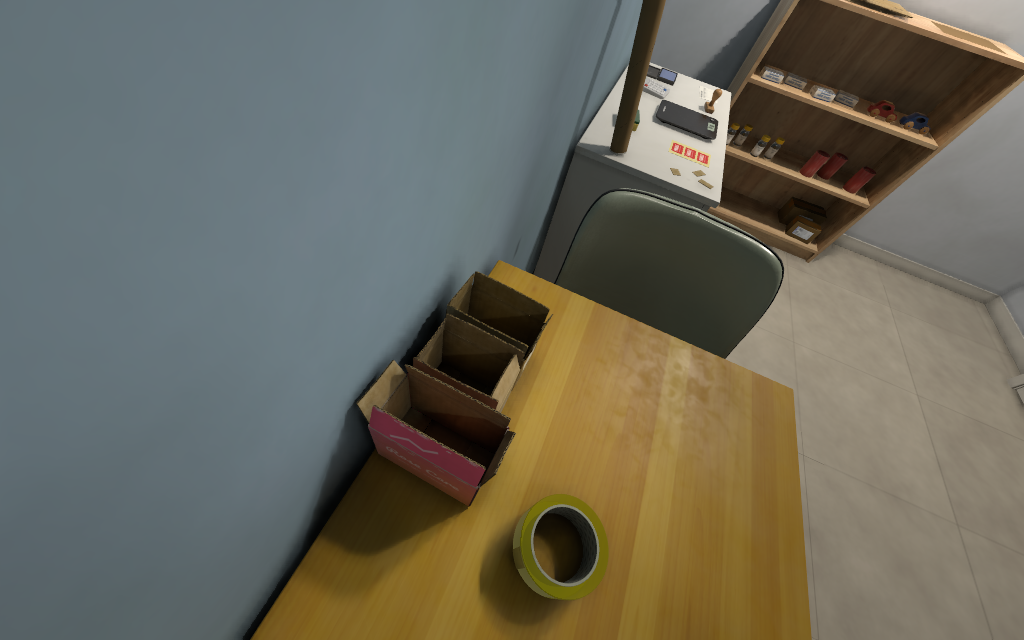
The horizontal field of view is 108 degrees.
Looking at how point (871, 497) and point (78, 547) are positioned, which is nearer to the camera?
point (78, 547)

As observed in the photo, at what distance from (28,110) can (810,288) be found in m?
2.69

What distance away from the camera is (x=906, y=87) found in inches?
69.53

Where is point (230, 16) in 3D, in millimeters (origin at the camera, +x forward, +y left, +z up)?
(141, 106, 114)

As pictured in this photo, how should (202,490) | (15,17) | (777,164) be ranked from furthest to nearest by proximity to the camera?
(777,164) → (202,490) → (15,17)

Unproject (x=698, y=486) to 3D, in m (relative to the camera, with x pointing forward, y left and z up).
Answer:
(0.551, -0.275, -0.245)

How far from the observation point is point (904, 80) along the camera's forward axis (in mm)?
1752

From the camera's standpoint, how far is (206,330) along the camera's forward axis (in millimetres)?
190

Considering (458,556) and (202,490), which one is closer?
(202,490)

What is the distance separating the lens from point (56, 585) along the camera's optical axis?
17.3 centimetres

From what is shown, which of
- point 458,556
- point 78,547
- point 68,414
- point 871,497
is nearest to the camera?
point 68,414

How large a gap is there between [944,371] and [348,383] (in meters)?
2.82

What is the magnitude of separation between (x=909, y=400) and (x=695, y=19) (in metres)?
2.12

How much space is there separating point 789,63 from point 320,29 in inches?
98.82

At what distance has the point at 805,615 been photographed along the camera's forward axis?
1.573ft

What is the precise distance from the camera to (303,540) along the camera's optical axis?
1.446 ft

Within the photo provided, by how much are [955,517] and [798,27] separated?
7.187ft

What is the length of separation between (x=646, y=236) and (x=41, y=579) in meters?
0.86

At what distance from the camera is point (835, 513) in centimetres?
136.1

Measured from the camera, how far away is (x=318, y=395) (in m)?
0.33

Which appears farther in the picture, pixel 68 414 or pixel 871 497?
pixel 871 497

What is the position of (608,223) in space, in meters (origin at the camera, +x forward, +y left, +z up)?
(0.778, -0.201, 0.201)

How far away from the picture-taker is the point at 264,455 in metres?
0.29
